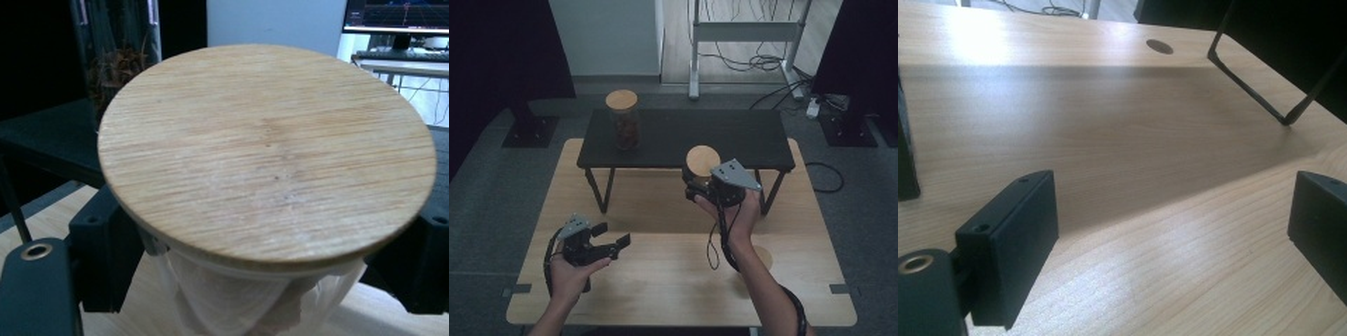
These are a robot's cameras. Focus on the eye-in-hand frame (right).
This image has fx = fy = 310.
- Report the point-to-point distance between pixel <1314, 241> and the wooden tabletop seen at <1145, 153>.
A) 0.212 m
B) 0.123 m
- A) 0.212 m
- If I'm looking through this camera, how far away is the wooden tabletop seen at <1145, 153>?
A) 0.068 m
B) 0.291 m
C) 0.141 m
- B) 0.291 m
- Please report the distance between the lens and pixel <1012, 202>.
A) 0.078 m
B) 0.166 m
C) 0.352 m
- A) 0.078 m
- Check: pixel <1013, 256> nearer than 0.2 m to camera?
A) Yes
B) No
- A) Yes
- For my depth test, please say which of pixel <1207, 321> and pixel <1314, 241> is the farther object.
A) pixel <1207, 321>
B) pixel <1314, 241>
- A) pixel <1207, 321>
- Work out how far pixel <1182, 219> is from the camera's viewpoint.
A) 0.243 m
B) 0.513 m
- A) 0.243 m
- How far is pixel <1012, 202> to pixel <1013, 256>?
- 0.013 m.
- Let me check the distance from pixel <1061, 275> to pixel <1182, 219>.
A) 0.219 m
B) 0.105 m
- B) 0.105 m
